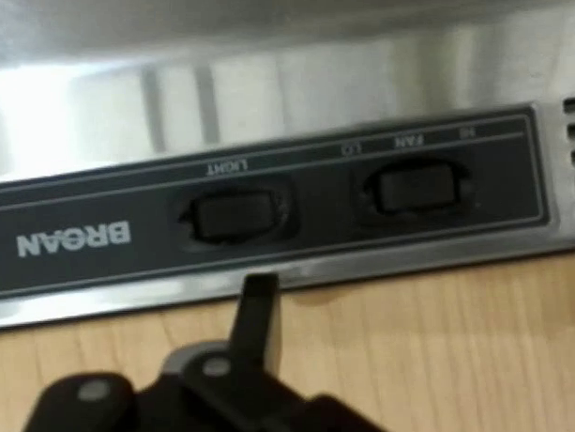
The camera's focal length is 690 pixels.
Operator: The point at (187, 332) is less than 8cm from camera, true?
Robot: no
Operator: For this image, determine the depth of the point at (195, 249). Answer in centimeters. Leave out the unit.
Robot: 17.7
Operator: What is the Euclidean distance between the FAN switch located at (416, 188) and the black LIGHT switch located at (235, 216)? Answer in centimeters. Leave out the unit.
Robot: 4.5
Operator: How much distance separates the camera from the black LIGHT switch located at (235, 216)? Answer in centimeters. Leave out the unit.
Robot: 17.3
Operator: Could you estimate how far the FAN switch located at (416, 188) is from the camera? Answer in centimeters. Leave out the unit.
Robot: 16.8
